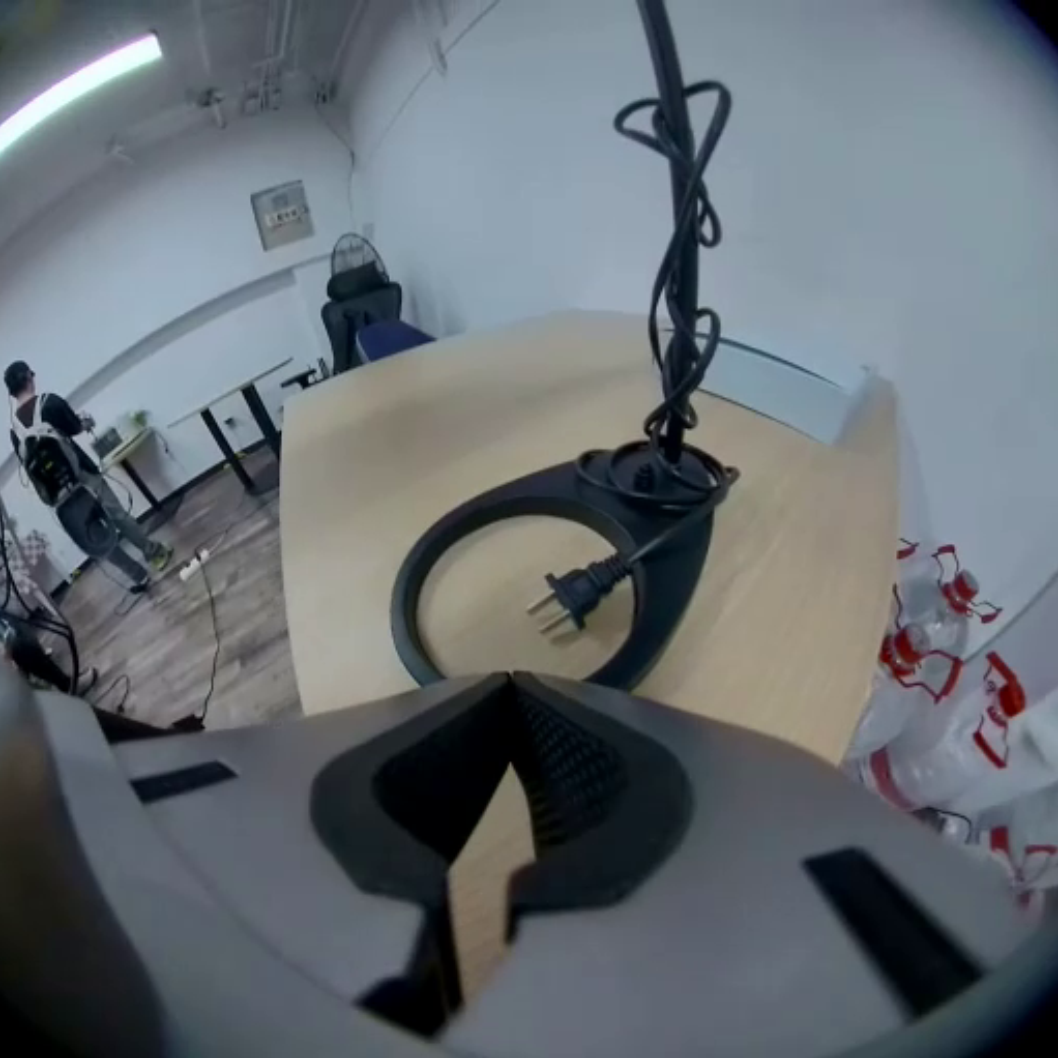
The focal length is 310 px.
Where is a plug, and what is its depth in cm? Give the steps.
Pixel: (578, 591)
Endpoints: (540, 631), (598, 561)
Size in pixels = sqrt((598 - 540)^2 + (631 - 561)^2) = 91 px
Real size ≈ 4.3 cm
Distance from the camera = focal length * real size / size in pixels = 310 * 4.3 / 91 = 14.6 cm
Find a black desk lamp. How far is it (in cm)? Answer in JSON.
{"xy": [651, 495], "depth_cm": 16.3}
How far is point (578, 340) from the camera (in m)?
0.580
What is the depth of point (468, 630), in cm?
15.0
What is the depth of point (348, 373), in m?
0.703
